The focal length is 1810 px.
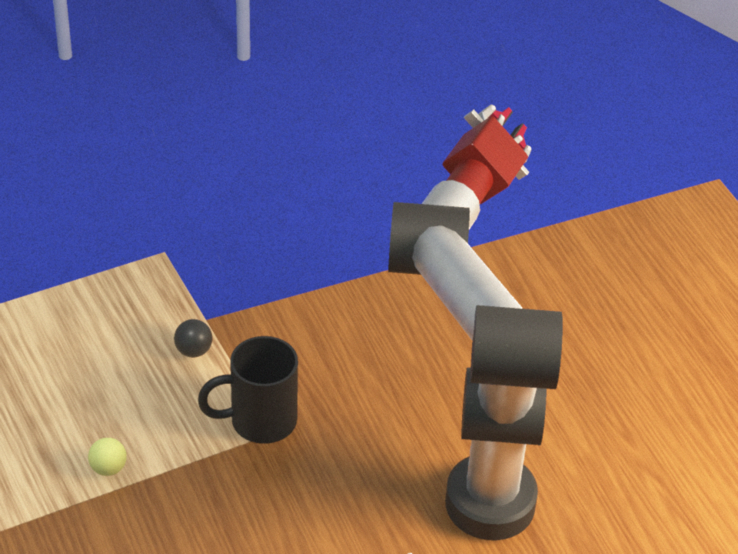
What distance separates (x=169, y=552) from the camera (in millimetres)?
1832

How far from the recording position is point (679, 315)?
2096 mm

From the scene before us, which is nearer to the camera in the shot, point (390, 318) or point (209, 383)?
point (209, 383)

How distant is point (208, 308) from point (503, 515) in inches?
62.79

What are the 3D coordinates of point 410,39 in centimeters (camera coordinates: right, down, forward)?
(9.2, -51.8, 395.9)

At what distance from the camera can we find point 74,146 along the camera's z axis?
3668 millimetres

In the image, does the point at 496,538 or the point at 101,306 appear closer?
the point at 496,538

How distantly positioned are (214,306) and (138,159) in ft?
1.45

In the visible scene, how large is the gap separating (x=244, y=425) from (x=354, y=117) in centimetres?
190.8

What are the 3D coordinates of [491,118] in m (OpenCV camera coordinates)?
(0.131, -0.169, 1.937)

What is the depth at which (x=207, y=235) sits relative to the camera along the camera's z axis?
3.50 m

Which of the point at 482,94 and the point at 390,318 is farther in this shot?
the point at 482,94

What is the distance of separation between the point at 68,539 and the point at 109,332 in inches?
11.33

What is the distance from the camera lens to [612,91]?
12.659 feet

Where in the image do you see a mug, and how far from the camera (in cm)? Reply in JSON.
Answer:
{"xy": [257, 402], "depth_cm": 188.9}

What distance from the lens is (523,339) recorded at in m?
1.61

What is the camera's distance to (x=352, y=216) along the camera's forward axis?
139.81 inches

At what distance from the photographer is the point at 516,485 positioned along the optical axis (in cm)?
183.6
